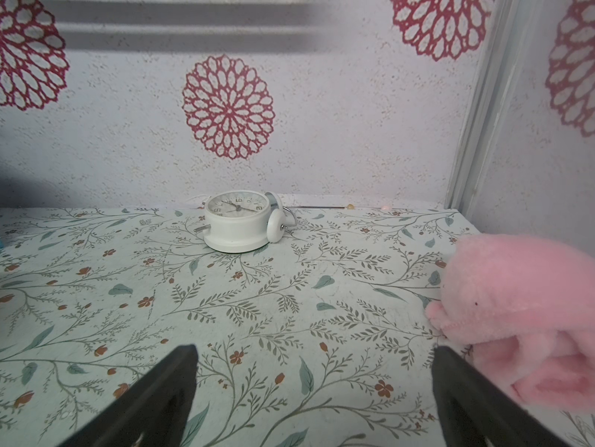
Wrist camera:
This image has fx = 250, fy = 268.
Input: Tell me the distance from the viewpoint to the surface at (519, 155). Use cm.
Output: Its depth is about 38.7 cm.
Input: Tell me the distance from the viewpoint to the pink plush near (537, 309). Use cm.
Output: Its depth is about 16.0 cm.
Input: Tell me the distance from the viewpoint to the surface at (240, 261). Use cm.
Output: Its depth is about 37.1 cm.
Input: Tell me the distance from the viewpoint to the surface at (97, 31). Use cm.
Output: Its depth is about 42.9 cm.
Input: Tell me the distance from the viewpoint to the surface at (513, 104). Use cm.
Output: Its depth is about 39.1 cm.
